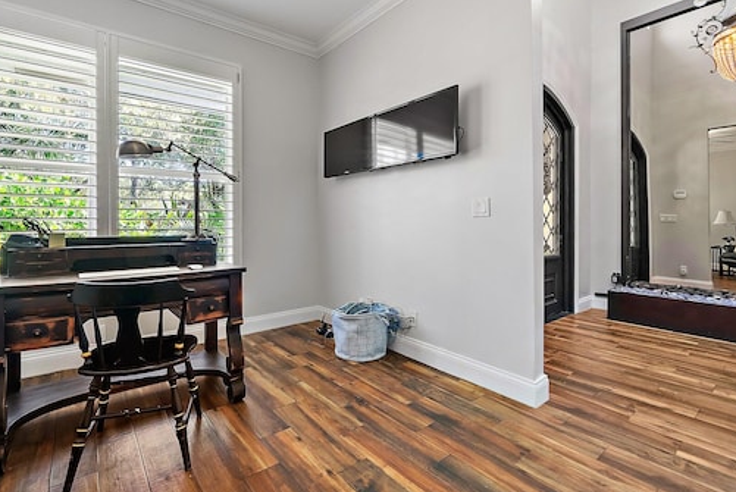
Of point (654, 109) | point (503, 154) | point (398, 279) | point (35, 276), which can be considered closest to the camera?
point (35, 276)

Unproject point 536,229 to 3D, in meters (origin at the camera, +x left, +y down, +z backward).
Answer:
(-0.97, -0.10, -2.18)

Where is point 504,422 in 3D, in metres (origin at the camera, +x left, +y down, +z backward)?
(-0.71, 0.92, -2.03)

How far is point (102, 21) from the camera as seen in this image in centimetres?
265

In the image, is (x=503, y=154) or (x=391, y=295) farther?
(x=391, y=295)

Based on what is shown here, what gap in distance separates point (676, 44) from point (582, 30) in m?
1.27

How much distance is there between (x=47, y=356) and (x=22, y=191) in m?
1.15

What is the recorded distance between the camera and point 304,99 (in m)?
3.79

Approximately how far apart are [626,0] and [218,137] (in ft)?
15.3

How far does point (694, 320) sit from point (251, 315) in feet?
13.4

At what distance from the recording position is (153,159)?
2884mm

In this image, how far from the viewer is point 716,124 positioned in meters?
4.30

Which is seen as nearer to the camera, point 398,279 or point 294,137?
point 398,279

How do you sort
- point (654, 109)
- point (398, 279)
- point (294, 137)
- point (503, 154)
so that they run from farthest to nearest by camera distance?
point (654, 109) > point (294, 137) > point (398, 279) > point (503, 154)

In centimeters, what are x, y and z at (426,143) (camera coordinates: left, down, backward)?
(-41, -73, -262)

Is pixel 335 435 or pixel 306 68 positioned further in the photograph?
pixel 306 68

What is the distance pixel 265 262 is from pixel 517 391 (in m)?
2.40

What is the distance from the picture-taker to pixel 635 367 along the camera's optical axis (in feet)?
9.14

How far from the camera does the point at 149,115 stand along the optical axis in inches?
112

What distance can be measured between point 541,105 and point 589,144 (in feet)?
9.26

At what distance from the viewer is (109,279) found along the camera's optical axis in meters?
1.81

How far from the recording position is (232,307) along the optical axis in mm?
2177

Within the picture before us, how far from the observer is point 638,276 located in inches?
182
